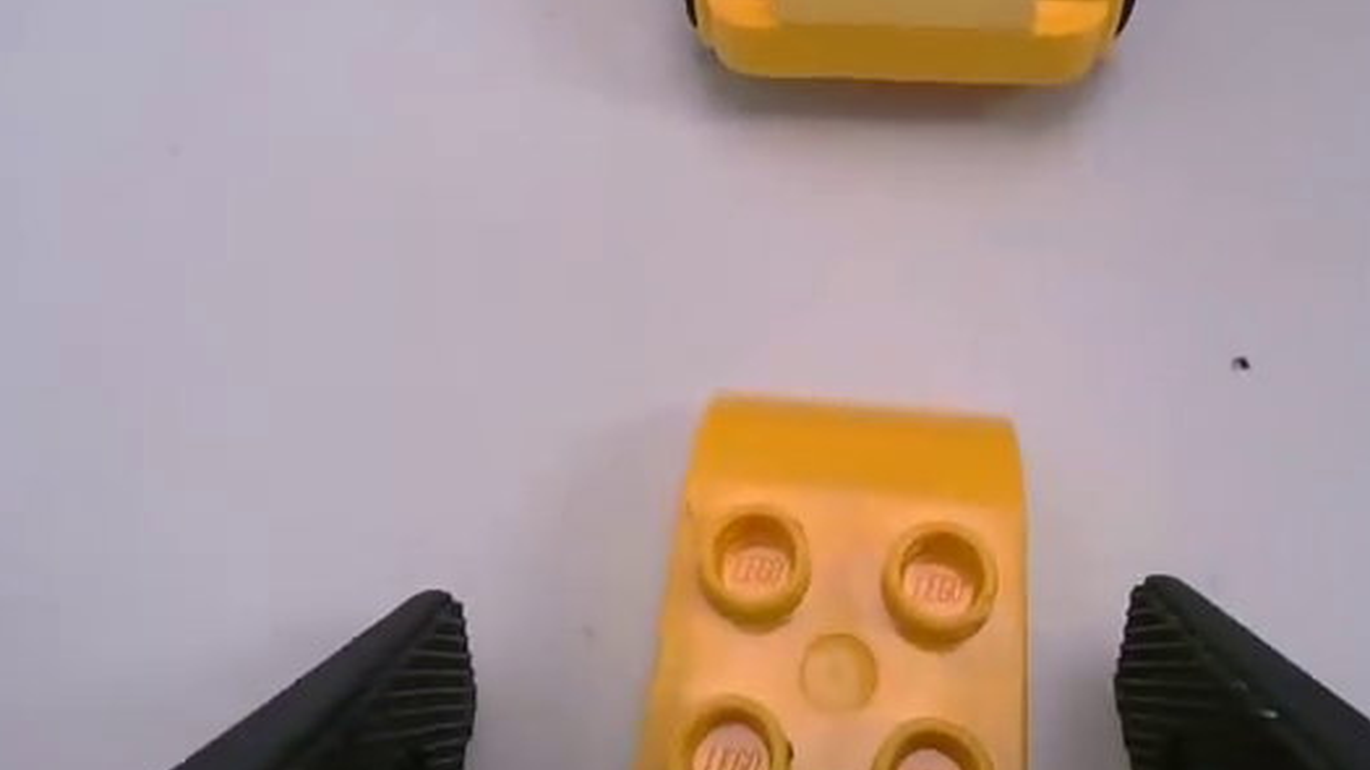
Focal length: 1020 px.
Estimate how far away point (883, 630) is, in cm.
8.5
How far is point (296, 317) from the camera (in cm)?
12.9
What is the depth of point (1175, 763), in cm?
8.2
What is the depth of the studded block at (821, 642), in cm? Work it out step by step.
True span ≈ 3.0 cm
Edges: (661, 642), (1026, 642)
Span in pixels = 1026 - 661 = 365 px
Depth = focal length · true span / span in pixels = 1020 · 3.0 / 365 = 8.4 cm
